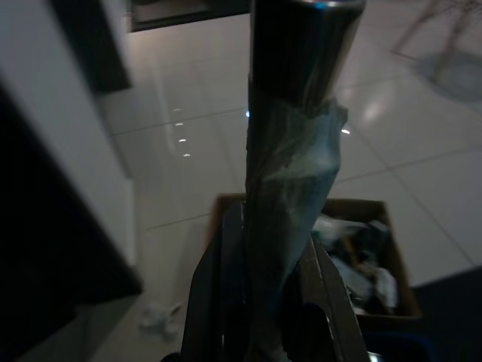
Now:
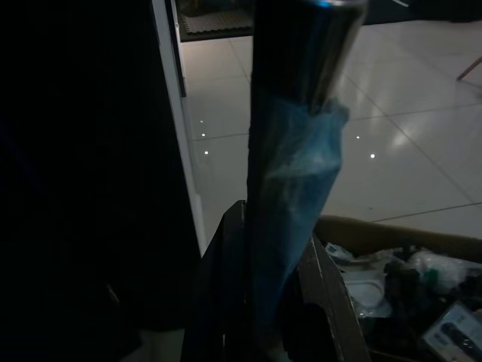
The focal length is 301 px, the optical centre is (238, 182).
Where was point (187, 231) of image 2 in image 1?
[76, 208]
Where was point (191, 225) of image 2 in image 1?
[78, 201]
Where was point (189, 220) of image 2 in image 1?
[74, 198]
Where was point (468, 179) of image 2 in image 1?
[390, 146]
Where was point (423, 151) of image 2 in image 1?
[352, 124]
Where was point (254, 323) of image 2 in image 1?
on the gripper
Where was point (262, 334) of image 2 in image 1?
on the gripper
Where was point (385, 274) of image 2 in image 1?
hidden
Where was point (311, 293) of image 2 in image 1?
on the gripper
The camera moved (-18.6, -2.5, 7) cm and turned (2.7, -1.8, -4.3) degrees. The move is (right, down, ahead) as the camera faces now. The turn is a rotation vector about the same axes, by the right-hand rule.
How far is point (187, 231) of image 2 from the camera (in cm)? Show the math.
In image 1: (76, 208)
Lens distortion: small
Corrected for the turn = (76, 208) rotated by (-2.7, 1.8, 4.3) degrees = (85, 210)
Disparity in x = 85 − 187 = -102 px
Pixels from centre = 85 − 238 = -153 px
Depth = (focal length × move right − pixels from centre × move ahead) ÷ disparity = (301 × (-18.6) − (-153) × 7) ÷ (-102) = (-5598.6 − (-1071)) ÷ (-102) = -4527.6 ÷ (-102) = 44.4 cm
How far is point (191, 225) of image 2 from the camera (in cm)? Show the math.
In image 1: (78, 201)
Lens distortion: small
Corrected for the turn = (78, 201) rotated by (-2.7, 1.8, 4.3) degrees = (88, 203)
Disparity in x = 88 − 191 = -103 px
Pixels from centre = 88 − 238 = -150 px
Depth = (focal length × move right − pixels from centre × move ahead) ÷ disparity = (301 × (-18.6) − (-150) × 7) ÷ (-103) = (-5598.6 − (-1050)) ÷ (-103) = -4548.6 ÷ (-103) = 44.2 cm
